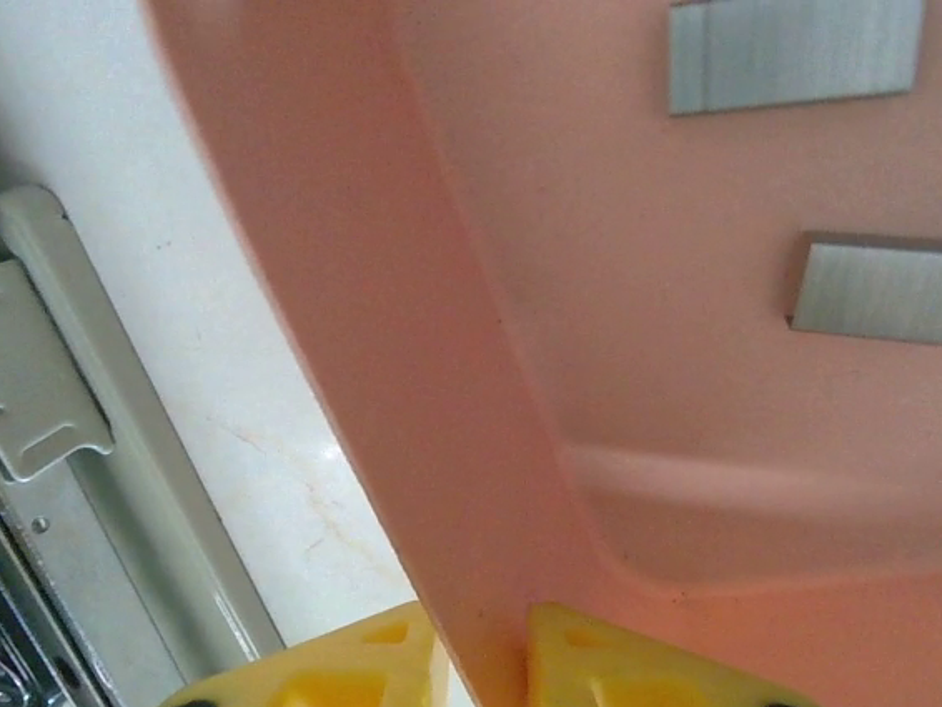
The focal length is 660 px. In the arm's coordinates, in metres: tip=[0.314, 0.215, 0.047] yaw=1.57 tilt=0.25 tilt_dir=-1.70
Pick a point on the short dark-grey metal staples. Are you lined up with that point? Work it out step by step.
Short dark-grey metal staples: pixel (884, 291)
Going straight down, the gripper lands at: (488, 633)
Error right in the image ≈ 0.048 m
Error up in the image ≈ 0.046 m
Image right, in the arm's axes = (cos(yaw), sin(yaw)) = (cos(1.57), sin(1.57)) = (0.001, 1.000)
Image up, in the arm's axes = (-sin(yaw), cos(yaw)) = (-1.000, 0.001)
Move = error right × image right + error up × image up = 0.048 × (0.001, 1.000) + 0.046 × (-1.000, 0.001) = (-0.046, 0.048) m
New position = tip + move = (0.314, 0.215) + (-0.046, 0.048) = (0.268, 0.263) m
Length of the move = √((-0.046)² + 0.048²) = 0.066 m
Lined up (within 0.02 m)? 0.066 ≥ 0.02, so no
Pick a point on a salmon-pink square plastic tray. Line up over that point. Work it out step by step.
Salmon-pink square plastic tray: pixel (435, 333)
Going straight down, the gripper lands at: (488, 633)
Error right in the image ≈ -0.009 m
Error up in the image ≈ 0.041 m
Image right, in the arm's axes = (cos(yaw), sin(yaw)) = (cos(1.57), sin(1.57)) = (0.001, 1.000)
Image up, in the arm's axes = (-sin(yaw), cos(yaw)) = (-1.000, 0.001)
Move = error right × image right + error up × image up = -0.009 × (0.001, 1.000) + 0.041 × (-1.000, 0.001) = (-0.041, -0.009) m
New position = tip + move = (0.314, 0.215) + (-0.041, -0.009) = (0.273, 0.206) m
Length of the move = √((-0.041)² + (-0.009)²) = 0.042 m
Already lined up (within 0.02 m)? 0.042 ≥ 0.02, so no
